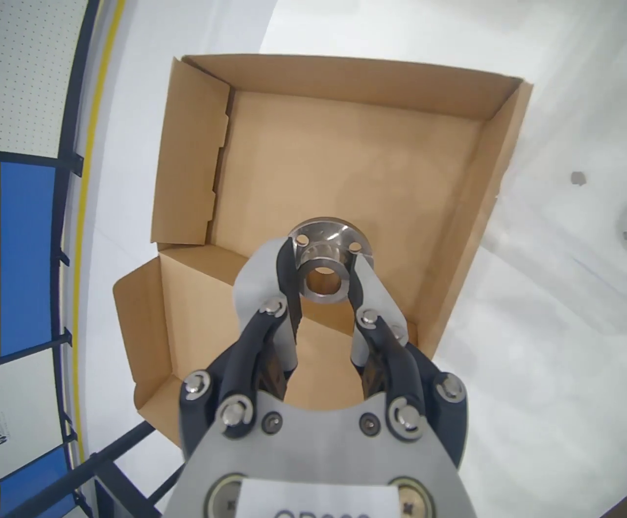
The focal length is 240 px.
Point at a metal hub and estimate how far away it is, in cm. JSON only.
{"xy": [325, 243], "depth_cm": 13.1}
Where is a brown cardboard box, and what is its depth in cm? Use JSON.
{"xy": [405, 151], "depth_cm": 21.8}
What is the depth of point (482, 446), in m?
0.23
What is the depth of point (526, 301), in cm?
19.9
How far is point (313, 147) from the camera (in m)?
0.25
